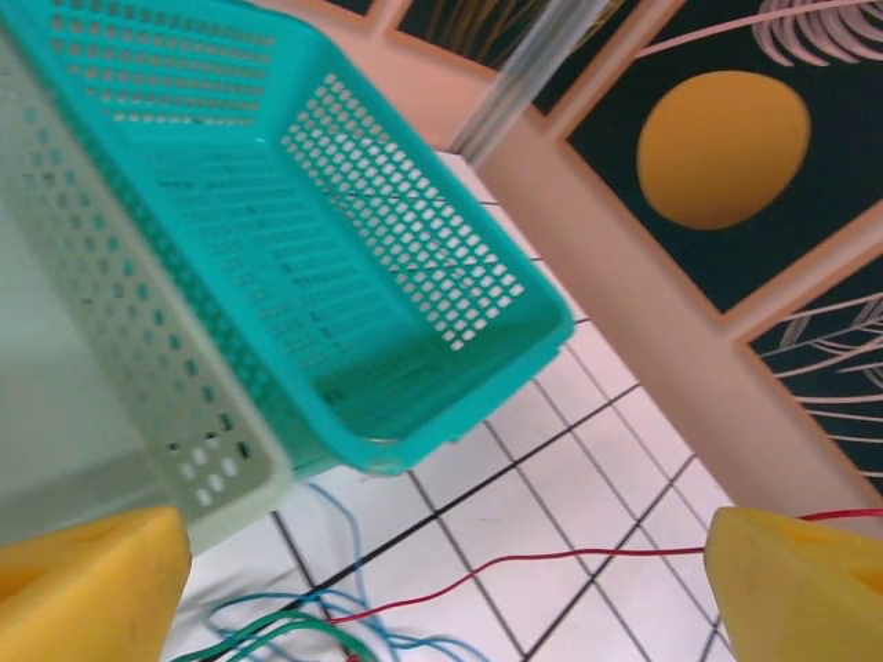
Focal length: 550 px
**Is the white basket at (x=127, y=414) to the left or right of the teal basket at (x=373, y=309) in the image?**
Left

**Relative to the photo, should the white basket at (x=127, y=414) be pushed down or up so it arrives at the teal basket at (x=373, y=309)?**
Up

